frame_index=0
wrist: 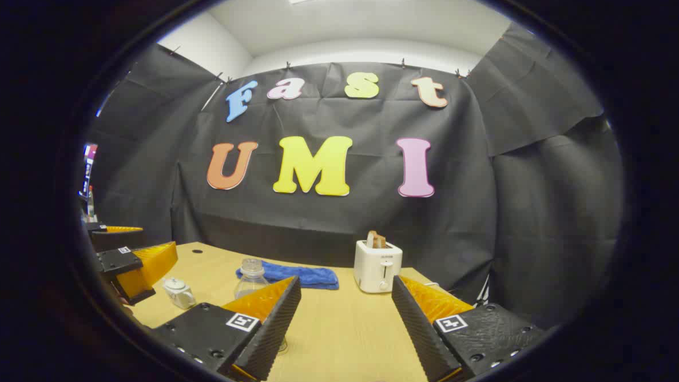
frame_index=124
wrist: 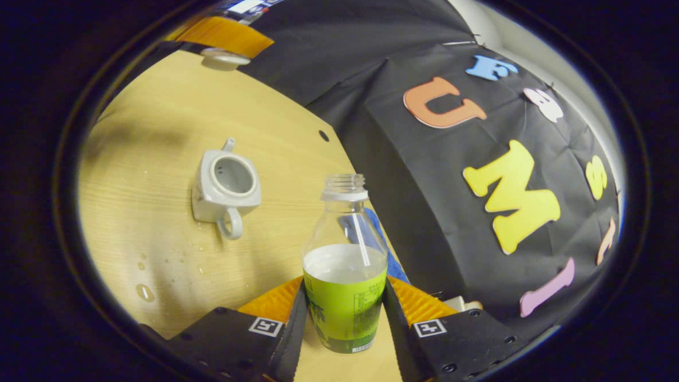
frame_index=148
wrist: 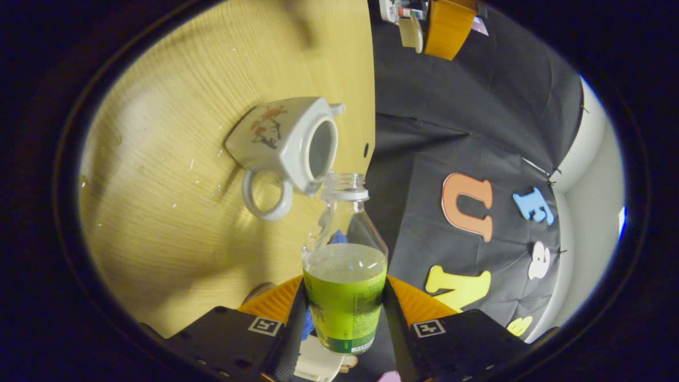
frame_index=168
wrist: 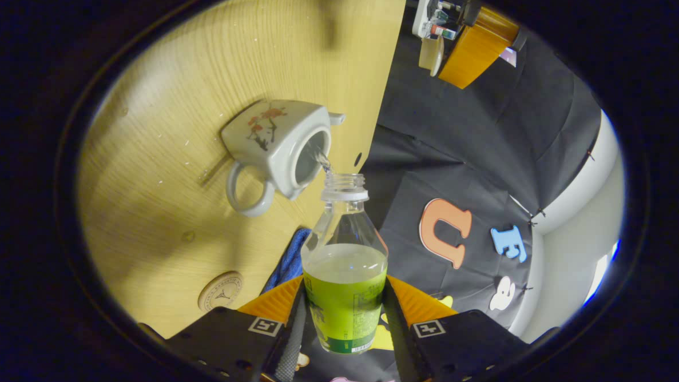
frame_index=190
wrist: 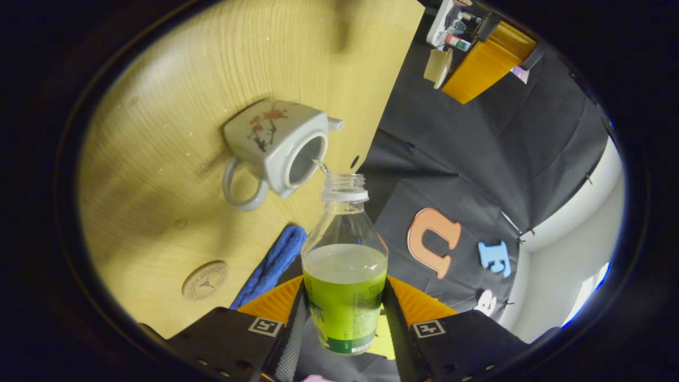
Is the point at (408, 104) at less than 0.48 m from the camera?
no
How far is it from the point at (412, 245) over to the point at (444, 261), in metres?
0.217
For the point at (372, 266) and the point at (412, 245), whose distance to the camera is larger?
point at (412, 245)
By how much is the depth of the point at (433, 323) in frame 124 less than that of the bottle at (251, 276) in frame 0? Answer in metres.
0.134
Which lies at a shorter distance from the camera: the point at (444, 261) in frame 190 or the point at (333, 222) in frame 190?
point at (333, 222) in frame 190
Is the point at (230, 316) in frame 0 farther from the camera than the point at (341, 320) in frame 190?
no
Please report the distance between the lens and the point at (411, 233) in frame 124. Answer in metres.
0.582
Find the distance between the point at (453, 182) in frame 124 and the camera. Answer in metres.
0.545
